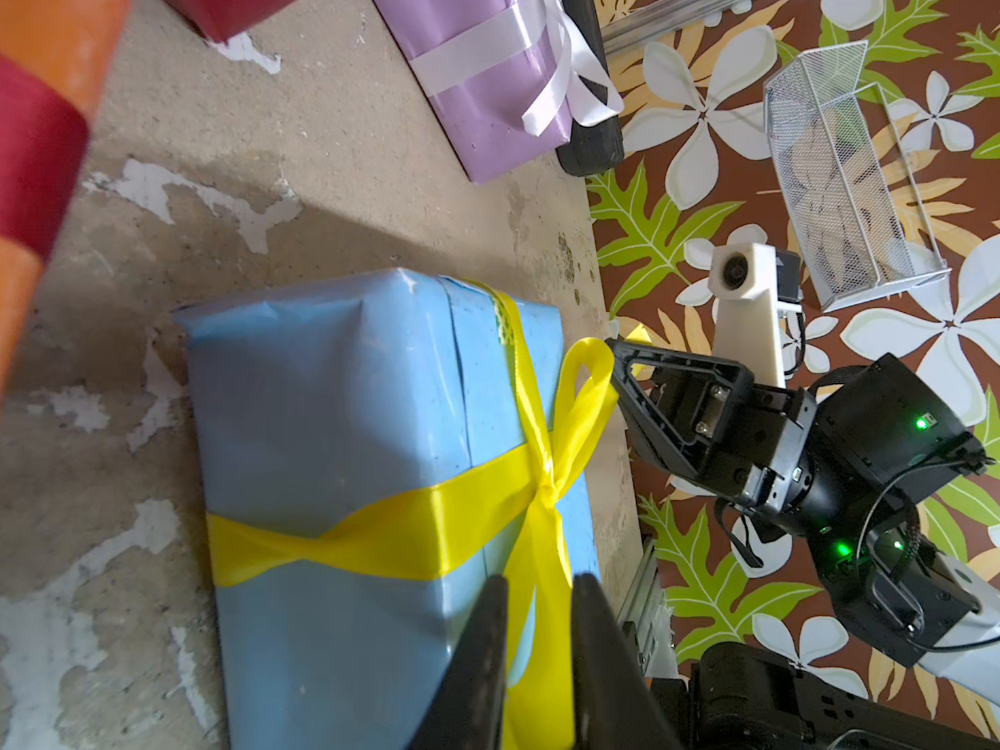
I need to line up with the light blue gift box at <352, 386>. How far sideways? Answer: 5 cm to the left.
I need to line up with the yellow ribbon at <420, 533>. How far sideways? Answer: 3 cm to the left.
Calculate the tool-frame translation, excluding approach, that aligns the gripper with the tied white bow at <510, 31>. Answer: 2 cm to the left; 12 cm up.
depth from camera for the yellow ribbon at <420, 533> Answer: 11 cm.
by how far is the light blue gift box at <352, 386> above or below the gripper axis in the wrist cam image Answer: 3 cm up.
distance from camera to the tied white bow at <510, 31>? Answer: 26 cm.
